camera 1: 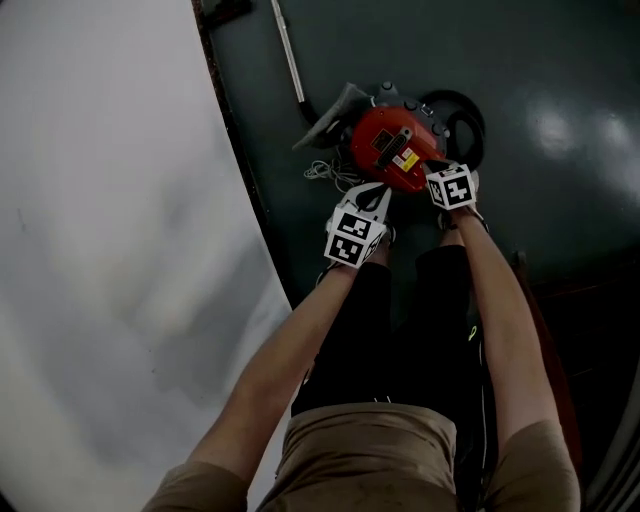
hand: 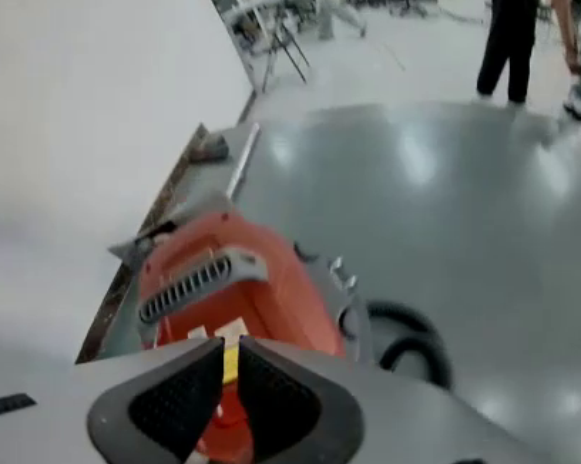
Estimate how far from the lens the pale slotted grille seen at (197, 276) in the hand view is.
16.9 cm
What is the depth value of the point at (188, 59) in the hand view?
104.0 cm
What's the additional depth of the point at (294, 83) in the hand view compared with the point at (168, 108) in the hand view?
101.8 cm
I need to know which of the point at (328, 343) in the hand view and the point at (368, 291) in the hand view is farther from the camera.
the point at (368, 291) in the hand view
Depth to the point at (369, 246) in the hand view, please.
65.5 cm
